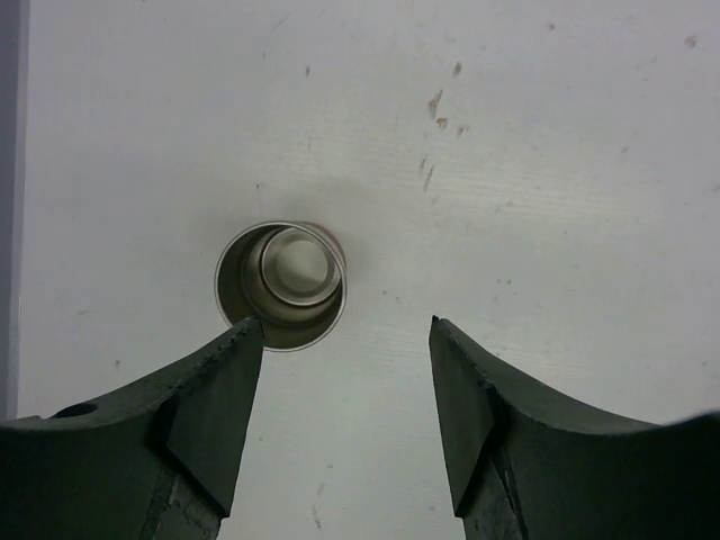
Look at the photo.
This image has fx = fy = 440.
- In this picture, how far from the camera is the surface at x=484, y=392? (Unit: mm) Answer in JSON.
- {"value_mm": 89}
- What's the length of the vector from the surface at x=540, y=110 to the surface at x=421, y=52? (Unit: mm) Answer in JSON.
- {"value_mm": 95}
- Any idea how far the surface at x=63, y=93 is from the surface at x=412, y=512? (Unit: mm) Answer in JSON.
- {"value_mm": 431}
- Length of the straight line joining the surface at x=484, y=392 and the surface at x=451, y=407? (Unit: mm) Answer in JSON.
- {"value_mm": 33}
